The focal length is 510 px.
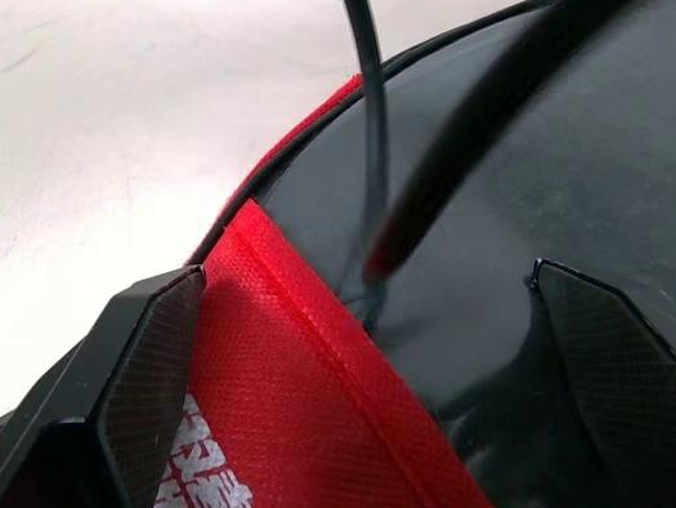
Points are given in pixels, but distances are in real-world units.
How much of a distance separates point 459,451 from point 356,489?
0.02 m

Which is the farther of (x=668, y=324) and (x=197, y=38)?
(x=197, y=38)

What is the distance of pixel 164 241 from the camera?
0.13 metres

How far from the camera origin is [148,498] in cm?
7.1

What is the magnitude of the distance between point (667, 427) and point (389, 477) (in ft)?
0.13

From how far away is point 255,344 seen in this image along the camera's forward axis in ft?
0.32

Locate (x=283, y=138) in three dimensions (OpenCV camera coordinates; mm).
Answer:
(-13, -27, 117)

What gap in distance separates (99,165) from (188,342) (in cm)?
8.6

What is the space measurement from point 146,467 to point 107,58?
0.15m

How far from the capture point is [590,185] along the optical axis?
0.371ft

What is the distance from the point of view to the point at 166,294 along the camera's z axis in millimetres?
80

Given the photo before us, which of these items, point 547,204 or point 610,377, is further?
point 547,204

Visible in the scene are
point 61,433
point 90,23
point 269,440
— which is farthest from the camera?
point 90,23

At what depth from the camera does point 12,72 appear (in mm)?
177

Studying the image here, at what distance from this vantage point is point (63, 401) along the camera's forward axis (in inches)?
2.40

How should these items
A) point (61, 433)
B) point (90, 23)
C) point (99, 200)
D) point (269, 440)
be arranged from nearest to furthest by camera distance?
point (61, 433), point (269, 440), point (99, 200), point (90, 23)

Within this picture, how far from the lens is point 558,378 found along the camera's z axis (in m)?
0.10

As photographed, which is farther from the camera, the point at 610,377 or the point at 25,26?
the point at 25,26

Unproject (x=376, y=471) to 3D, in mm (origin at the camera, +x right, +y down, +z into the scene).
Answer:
(6, 35, 84)

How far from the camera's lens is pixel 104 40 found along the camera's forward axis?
0.18 metres

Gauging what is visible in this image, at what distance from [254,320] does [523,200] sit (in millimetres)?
63

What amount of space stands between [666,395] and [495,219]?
5.0 cm

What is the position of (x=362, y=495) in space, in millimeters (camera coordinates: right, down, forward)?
(4, 39, 83)
